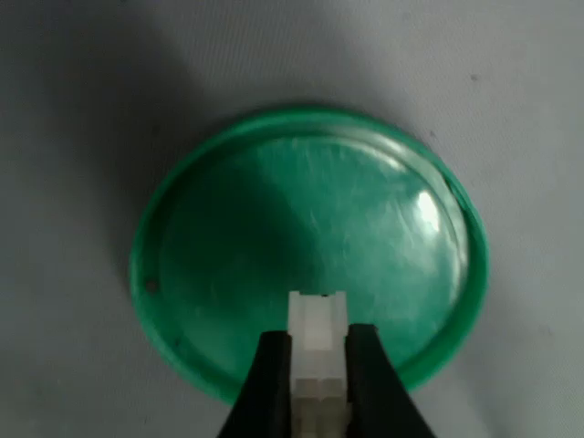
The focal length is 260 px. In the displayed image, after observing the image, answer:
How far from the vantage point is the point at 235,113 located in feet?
0.388

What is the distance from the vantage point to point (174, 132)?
117 millimetres

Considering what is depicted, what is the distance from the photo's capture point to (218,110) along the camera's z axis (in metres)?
0.118

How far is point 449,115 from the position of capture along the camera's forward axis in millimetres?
120

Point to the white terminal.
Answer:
(318, 337)

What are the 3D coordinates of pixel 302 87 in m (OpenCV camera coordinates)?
(0.004, -0.075, 0.119)

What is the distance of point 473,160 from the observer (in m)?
0.121

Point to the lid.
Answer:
(275,229)

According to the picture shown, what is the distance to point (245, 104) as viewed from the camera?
0.388 feet

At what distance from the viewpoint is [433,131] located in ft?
0.395

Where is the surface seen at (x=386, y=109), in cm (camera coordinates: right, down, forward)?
(5.1, -6.5, 12.0)

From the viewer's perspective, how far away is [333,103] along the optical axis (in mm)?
119
